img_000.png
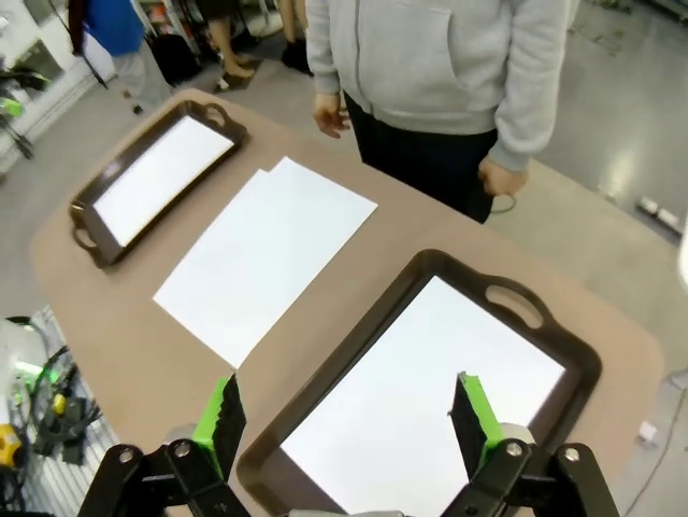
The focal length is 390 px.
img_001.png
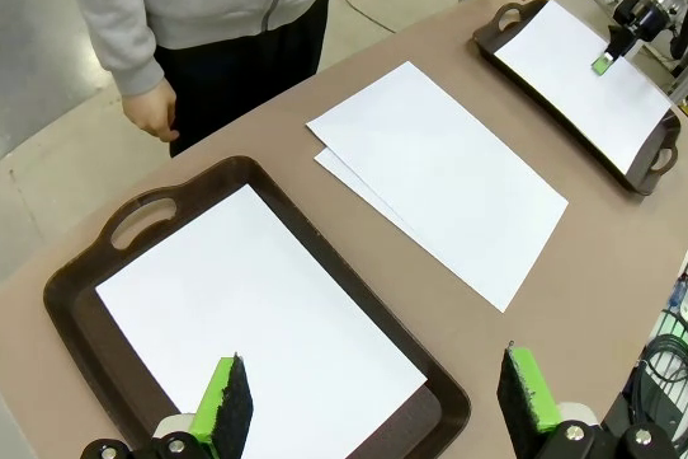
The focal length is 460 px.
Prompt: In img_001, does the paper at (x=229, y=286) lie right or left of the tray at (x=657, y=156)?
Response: left

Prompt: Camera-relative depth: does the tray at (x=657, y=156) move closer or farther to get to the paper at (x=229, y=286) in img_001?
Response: closer

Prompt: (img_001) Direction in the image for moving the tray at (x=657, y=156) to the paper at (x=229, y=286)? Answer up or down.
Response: down

